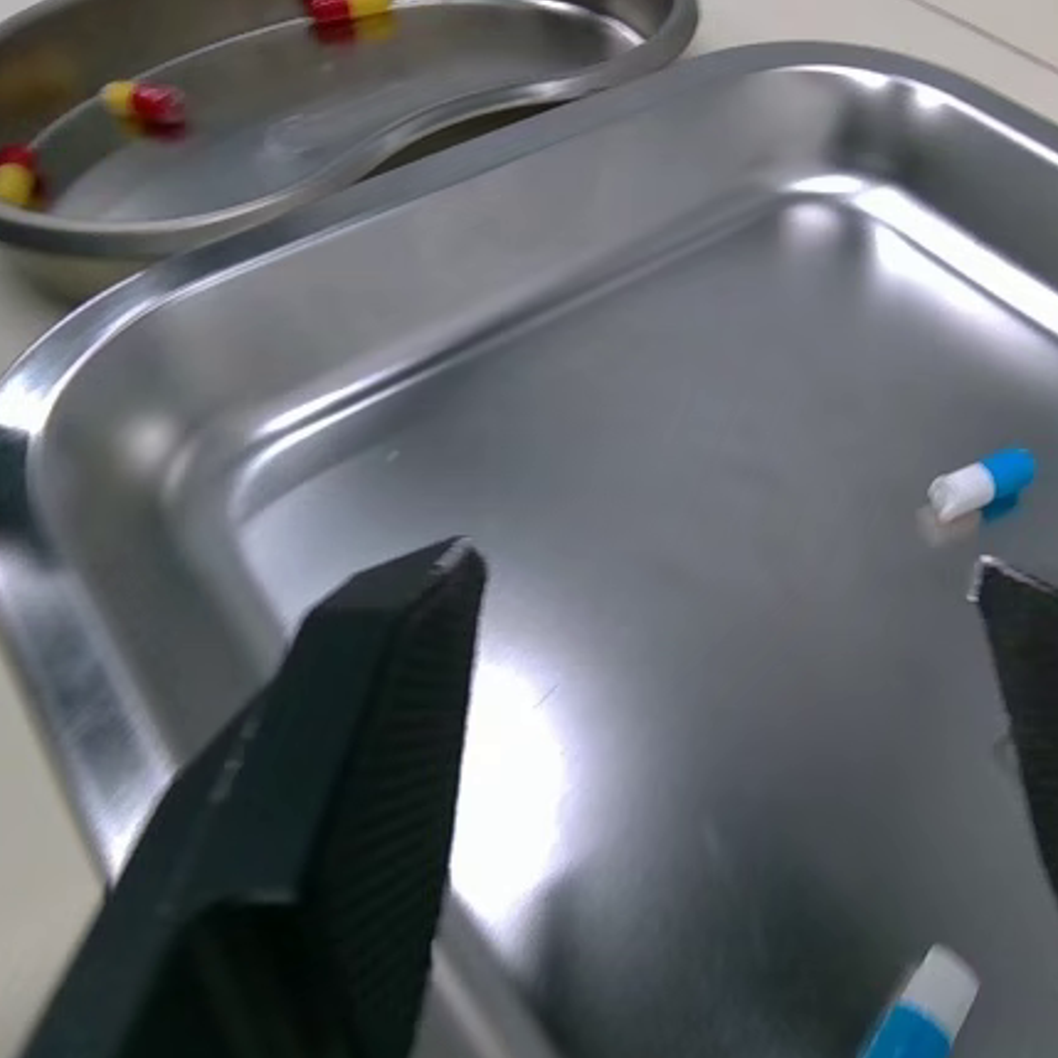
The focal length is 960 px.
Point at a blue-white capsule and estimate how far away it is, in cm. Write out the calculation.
Position in the image: (1007, 472)
Edge pixels: (932, 507), (1033, 462)
Span in pixels = √((1033 - 932)² + (507 - 462)²) = 111 px
True span ≈ 2.0 cm
Depth = focal length × true span / span in pixels = 960 × 2.0 / 111 = 17.3 cm
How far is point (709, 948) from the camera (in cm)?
12.4
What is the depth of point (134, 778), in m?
0.109
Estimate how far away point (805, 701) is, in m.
0.148
